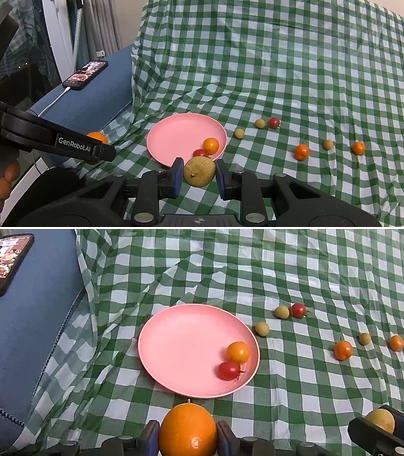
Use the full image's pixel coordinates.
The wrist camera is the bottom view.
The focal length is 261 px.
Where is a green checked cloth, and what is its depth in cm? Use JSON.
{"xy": [301, 235], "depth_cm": 57.9}
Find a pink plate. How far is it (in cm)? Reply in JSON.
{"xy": [178, 340], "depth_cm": 44.5}
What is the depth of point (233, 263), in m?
0.603
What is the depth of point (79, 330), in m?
0.419
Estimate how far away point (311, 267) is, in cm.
58.9
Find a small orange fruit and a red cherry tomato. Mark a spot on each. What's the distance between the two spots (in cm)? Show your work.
Small orange fruit: at (238, 351), depth ≈ 40.7 cm
Red cherry tomato: at (228, 370), depth ≈ 39.4 cm
Gap across the image ≈ 3.3 cm
Depth gap = 40.7 - 39.4 = 1.3 cm
Distance = √(gap across the image² + depth gap²) = √(3.3² + 1.3²) = 3.5 cm
